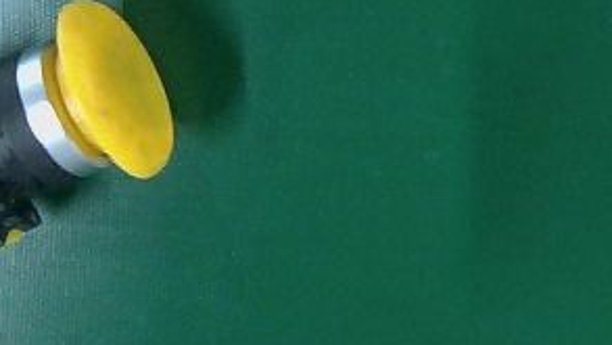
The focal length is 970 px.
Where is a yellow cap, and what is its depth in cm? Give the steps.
Location: (111, 88)
Opposite edges: (73, 3), (143, 178)
Span in pixels = √((143 − 73)² + (178 − 3)²) = 188 px
True span ≈ 3.9 cm
Distance from the camera = focal length × true span / span in pixels = 970 × 3.9 / 188 = 20.1 cm
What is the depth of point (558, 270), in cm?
22.9
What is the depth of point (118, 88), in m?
0.199
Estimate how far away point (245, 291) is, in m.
0.226
